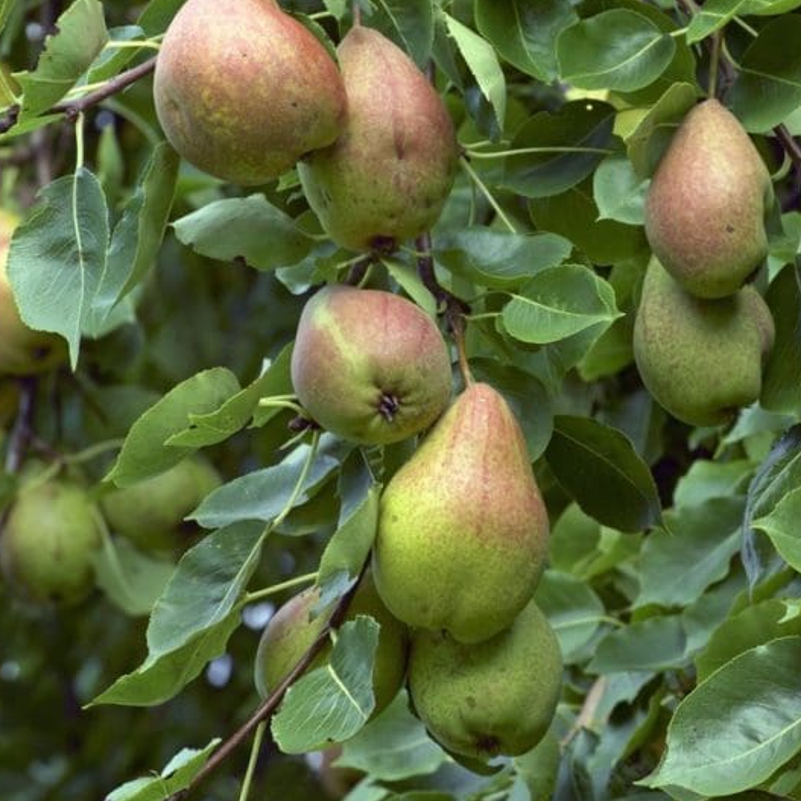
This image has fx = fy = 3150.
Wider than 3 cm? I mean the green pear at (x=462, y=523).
Yes

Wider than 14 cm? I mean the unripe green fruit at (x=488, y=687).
No

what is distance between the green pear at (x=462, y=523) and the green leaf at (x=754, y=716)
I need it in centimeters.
Approximately 13.4 cm

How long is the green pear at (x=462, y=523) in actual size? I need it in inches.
Approximately 3.6 in

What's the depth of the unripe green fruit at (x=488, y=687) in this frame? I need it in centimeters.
Approximately 119.5 cm

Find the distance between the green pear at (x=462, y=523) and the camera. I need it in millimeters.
Approximately 1162 mm

